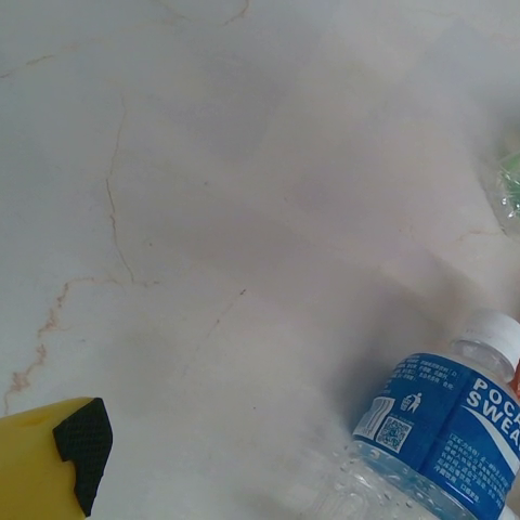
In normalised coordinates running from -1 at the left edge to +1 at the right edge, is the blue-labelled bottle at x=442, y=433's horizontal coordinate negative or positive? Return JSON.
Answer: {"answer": "positive"}
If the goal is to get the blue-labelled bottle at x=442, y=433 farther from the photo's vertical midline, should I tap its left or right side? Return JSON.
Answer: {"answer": "left"}
